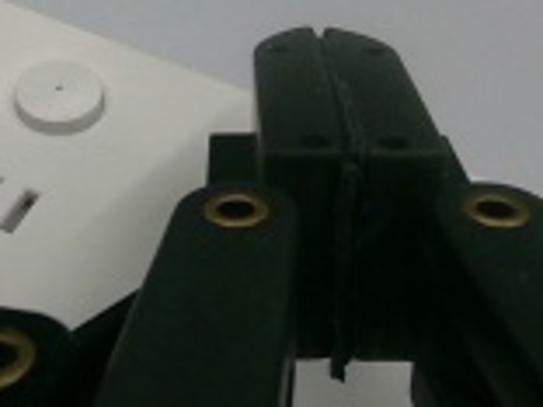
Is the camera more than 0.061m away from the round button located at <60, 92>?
Yes.
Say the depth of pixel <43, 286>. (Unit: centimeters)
Around 10.6cm.
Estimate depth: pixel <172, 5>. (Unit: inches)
The depth is 7.6in.
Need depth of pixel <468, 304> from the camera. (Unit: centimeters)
6.9cm or so.
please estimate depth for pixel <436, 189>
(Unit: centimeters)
Depth: 8.4cm.
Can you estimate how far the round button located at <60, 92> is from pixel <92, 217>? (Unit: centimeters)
It's about 2.4cm.
